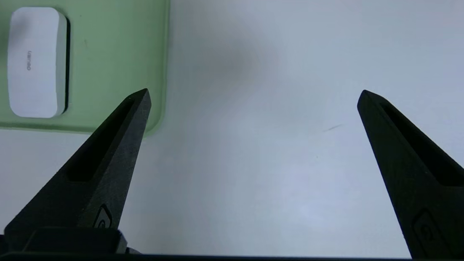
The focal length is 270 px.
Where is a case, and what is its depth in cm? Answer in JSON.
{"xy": [36, 61], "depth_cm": 31.0}
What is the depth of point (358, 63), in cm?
31.5
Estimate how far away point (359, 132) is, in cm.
31.6
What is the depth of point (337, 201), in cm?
32.0
